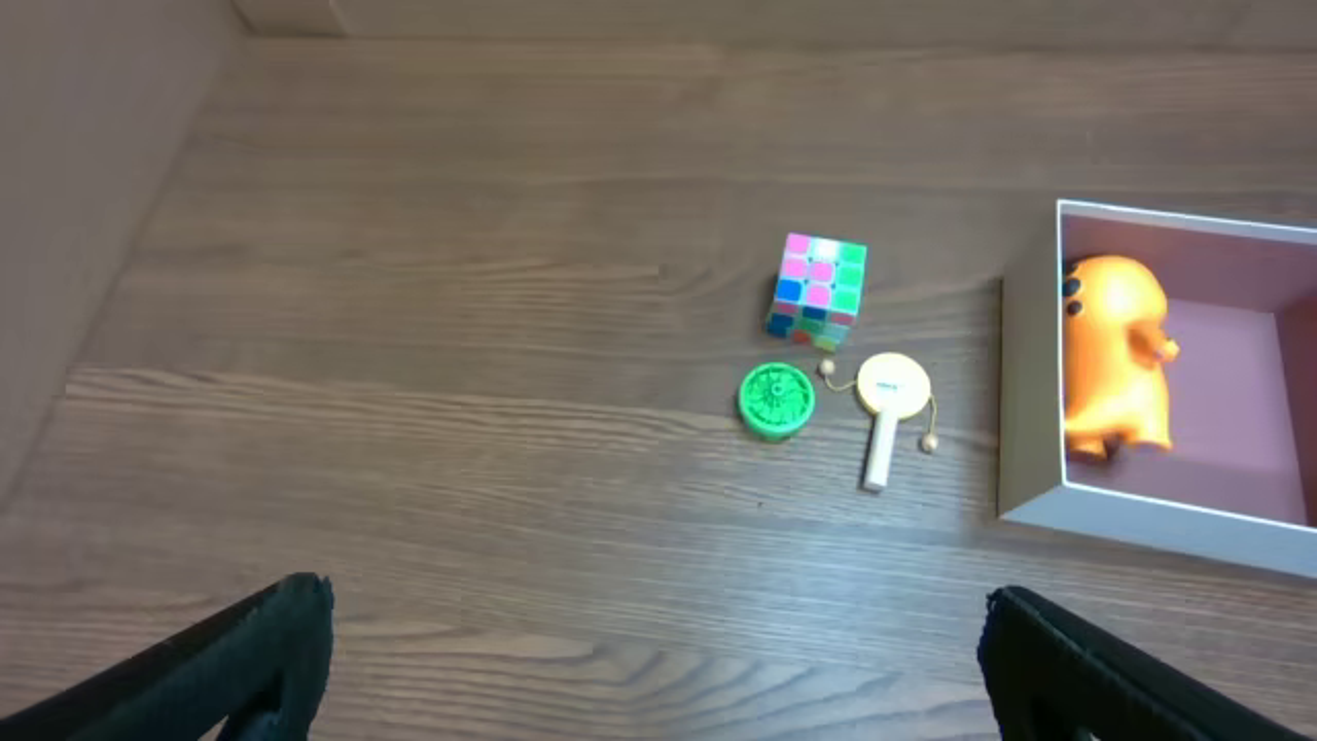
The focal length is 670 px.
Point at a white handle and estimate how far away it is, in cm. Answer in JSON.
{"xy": [885, 425], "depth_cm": 46.0}
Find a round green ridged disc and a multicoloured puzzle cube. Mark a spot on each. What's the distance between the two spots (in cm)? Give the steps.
Round green ridged disc: at (774, 400), depth: about 46.0 cm
Multicoloured puzzle cube: at (820, 276), depth: about 45.8 cm
Difference across the image: about 9.0 cm
Depth difference = 46.0 - 45.8 = 0.2 cm
Total distance = sqrt(difference across the image^2 + depth difference^2) = sqrt(9.0^2 + 0.2^2) = 9.0 cm
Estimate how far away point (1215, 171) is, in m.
0.535
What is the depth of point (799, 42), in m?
0.622
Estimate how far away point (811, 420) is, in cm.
47.7
